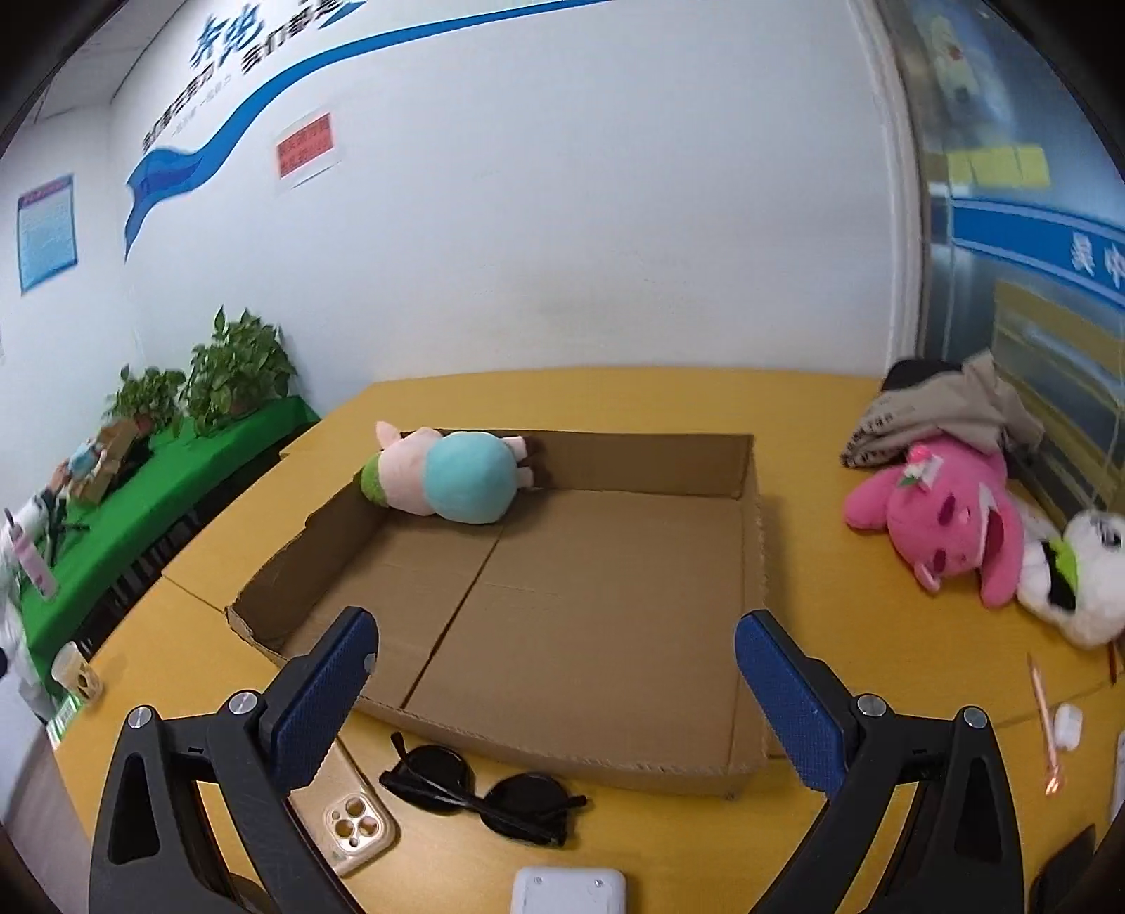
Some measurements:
To pick up the plush toy @ column 466, row 477, how wide is it across, in centimetres? A rough figure will do. Return JSON. Answer: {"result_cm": 9}
Camera distance of the pink plush @ column 920, row 512, in centimetres? A rough figure will do. Return JSON. Answer: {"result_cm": 30}
Which has the larger depth value, the cardboard box @ column 564, row 639 or the plush toy @ column 466, row 477? Return JSON. Answer: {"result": "plush toy"}
What's the physical length of the plush toy @ column 466, row 477, in centimetres? A rough figure will do. Return JSON. Answer: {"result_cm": 20}
